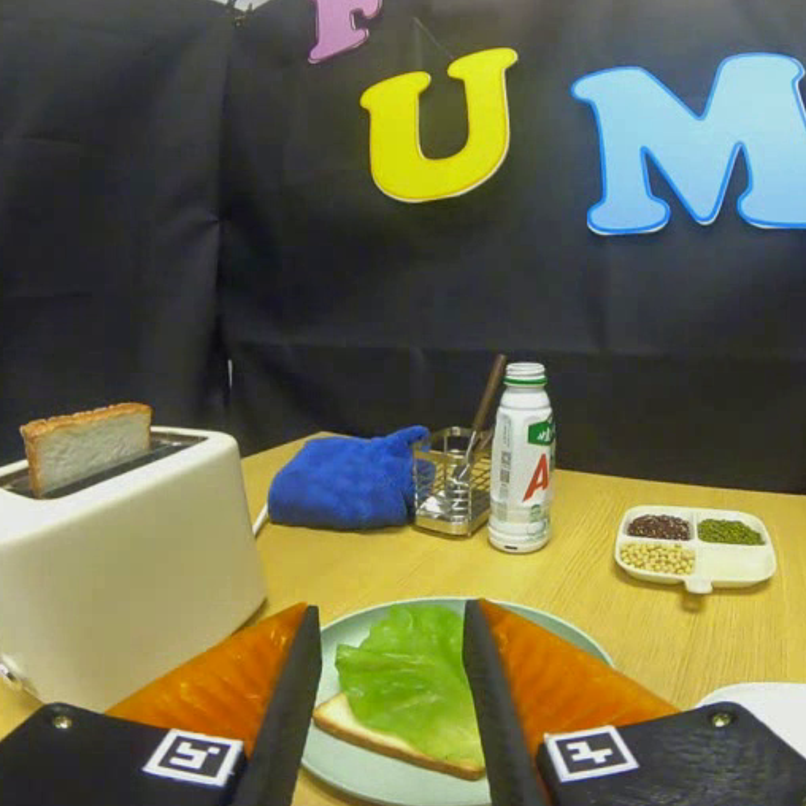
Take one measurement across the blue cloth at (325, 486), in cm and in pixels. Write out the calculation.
Actual size: about 16.6 cm
Opposite edges: (268, 494), (414, 475)
Apparent size = sqrt((414 - 268)^2 + (494 - 475)^2) = 147 px
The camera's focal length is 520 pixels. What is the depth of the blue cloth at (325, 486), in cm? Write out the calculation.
Depth = focal length * actual size / apparent size = 520 * 16.6 / 147 = 58.7 cm
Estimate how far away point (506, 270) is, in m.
0.74
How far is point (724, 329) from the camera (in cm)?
55.6
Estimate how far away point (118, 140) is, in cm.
88.8
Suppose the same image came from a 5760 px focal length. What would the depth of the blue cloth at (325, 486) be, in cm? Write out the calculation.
Depth = focal length * actual size / apparent size = 5760 * 16.6 / 147 = 650.4 cm
